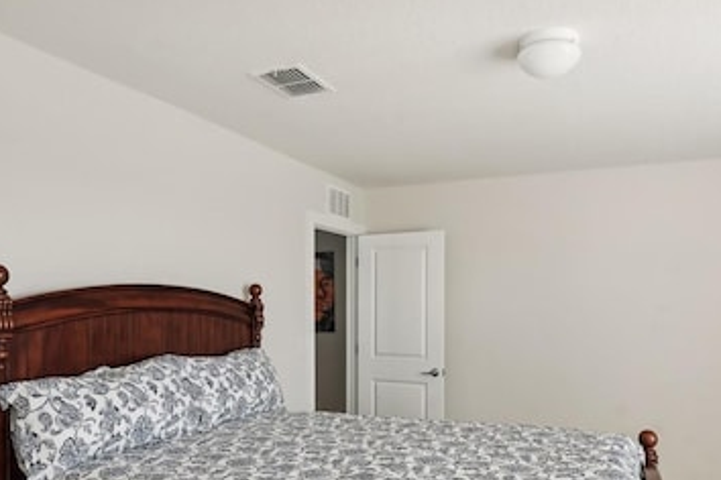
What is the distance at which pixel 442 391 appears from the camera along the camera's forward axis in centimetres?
460

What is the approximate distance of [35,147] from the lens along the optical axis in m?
2.49

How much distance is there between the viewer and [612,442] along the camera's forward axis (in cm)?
243

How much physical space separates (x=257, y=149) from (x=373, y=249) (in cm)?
146

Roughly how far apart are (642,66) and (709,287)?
215 cm

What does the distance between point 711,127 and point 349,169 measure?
2275 millimetres

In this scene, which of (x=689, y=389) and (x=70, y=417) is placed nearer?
(x=70, y=417)

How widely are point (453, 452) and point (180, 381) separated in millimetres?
1194

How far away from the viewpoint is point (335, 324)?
19.0 ft

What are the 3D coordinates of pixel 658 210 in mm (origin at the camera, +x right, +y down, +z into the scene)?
(2062, -189, 4247)

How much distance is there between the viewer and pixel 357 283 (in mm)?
4992

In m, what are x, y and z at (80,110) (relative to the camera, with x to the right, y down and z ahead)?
(-1.18, -0.53, 2.69)

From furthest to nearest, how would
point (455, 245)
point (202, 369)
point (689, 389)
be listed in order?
point (455, 245)
point (689, 389)
point (202, 369)

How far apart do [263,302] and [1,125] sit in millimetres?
1791

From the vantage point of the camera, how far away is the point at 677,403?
160 inches

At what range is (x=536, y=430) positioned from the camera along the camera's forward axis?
8.74 ft

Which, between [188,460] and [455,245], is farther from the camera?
[455,245]

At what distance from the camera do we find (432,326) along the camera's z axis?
15.3ft

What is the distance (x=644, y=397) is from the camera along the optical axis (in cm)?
416

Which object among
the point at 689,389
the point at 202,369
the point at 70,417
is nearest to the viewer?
the point at 70,417

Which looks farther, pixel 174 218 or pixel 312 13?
pixel 174 218

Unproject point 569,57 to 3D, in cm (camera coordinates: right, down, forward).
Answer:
(76, -65, 230)

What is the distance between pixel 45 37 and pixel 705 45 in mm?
2479
